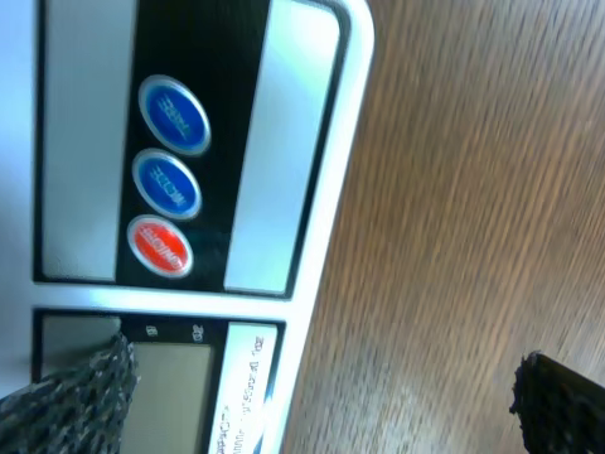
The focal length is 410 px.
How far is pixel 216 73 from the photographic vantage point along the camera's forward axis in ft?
0.272

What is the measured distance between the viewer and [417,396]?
5.35 inches

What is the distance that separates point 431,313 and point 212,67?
0.094 meters

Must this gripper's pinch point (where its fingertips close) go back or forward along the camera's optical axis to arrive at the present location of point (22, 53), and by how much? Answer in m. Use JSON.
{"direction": "back", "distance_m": 0.019}

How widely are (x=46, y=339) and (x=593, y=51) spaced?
155mm

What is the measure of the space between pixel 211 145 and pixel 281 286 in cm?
3.8

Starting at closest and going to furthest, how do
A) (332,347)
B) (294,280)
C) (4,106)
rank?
(4,106)
(294,280)
(332,347)

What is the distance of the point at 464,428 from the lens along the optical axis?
0.142 m

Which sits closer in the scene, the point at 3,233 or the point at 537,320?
the point at 3,233

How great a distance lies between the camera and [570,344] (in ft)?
0.442

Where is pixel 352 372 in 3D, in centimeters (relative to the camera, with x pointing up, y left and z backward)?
(-4.7, -1.6, -13.1)

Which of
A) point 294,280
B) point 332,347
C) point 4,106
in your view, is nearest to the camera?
point 4,106

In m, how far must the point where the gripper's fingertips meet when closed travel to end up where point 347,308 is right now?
0.030

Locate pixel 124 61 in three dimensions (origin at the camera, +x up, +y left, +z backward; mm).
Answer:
(31, 33, -79)

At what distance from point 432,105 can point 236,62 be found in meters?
0.053

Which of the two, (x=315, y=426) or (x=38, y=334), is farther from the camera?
(x=315, y=426)

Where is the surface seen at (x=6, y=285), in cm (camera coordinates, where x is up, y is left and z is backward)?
(-1.2, 6.1, -8.9)

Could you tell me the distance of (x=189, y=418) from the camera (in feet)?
0.359

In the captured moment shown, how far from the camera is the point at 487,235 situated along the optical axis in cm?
11.9

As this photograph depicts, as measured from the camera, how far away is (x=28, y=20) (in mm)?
75

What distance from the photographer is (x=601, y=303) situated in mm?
131

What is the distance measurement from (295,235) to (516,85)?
7.2cm

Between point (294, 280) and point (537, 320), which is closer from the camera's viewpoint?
point (294, 280)

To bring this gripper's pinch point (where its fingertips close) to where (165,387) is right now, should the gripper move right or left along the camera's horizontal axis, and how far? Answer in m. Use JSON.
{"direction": "left", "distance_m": 0.040}

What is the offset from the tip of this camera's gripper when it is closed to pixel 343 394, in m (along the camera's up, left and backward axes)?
(-0.021, -0.007, -0.038)

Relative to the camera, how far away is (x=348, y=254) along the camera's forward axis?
0.117m

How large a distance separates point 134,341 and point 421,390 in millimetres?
92
